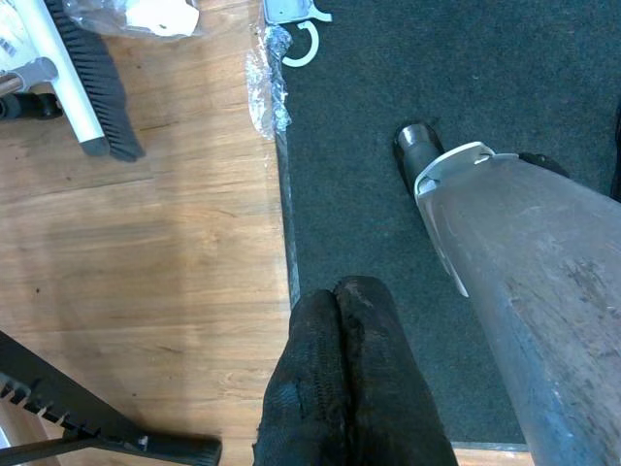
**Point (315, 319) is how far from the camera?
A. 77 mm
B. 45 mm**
A

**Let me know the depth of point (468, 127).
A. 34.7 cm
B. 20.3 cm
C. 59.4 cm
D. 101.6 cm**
C

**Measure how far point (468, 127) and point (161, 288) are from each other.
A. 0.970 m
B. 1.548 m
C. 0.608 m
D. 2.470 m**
C

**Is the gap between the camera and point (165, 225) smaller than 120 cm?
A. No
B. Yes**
B

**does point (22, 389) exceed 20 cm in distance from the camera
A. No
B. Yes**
B

